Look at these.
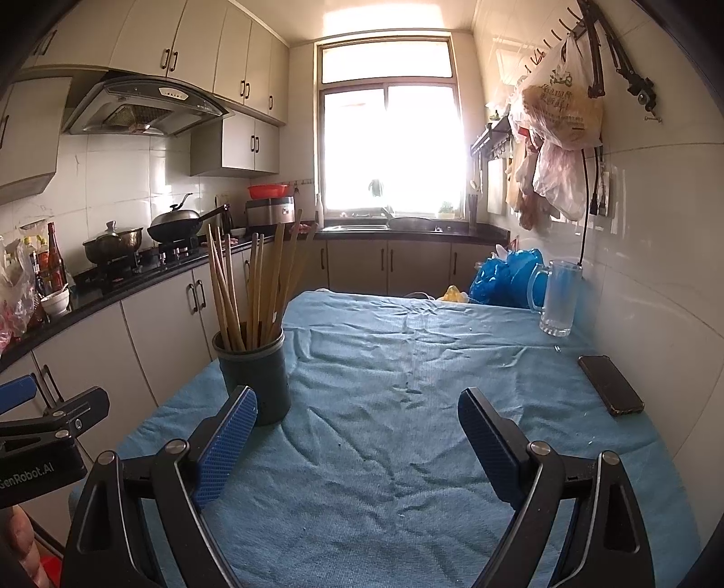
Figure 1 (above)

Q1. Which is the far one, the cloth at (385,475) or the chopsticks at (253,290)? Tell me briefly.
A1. That's the chopsticks.

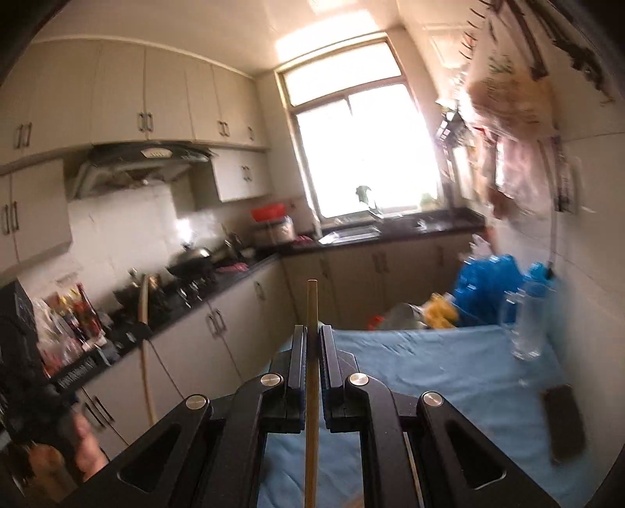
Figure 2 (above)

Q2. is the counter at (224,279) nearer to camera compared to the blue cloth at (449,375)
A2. no

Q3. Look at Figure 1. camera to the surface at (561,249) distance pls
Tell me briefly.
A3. I'd estimate 29.7 inches.

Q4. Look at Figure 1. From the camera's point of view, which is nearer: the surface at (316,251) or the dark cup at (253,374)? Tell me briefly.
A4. The dark cup at (253,374) is nearer.

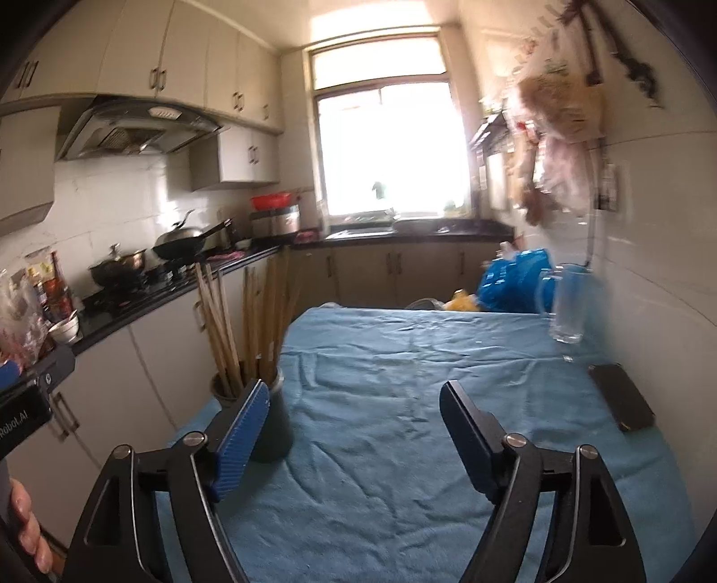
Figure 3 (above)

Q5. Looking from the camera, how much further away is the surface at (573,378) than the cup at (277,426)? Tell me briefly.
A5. Estimated 2.6 inches.

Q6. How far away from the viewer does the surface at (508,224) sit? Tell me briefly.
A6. 55.5 inches, roughly.

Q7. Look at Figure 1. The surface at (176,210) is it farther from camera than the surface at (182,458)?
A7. yes

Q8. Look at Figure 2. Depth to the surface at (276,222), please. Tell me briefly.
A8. It's about 67.9 inches away.

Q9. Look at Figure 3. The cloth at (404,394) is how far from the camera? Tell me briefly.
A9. The camera is 15.0 inches from the cloth at (404,394).

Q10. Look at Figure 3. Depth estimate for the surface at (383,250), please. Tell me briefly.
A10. Maybe 61.0 inches.

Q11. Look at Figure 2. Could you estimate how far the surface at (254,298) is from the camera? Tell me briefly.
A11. 58.2 inches.

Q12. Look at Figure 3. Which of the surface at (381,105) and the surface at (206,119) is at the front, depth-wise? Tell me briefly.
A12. The surface at (206,119) is the nearer one.

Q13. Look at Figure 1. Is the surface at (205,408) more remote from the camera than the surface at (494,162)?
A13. no

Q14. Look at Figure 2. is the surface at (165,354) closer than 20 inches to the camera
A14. no

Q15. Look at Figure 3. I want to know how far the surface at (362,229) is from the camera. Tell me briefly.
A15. Depth: 76.7 inches.

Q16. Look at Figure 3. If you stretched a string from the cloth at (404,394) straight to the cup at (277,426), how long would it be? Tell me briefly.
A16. The distance is about 7.5 inches.

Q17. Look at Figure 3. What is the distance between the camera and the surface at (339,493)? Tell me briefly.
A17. 9.3 inches.

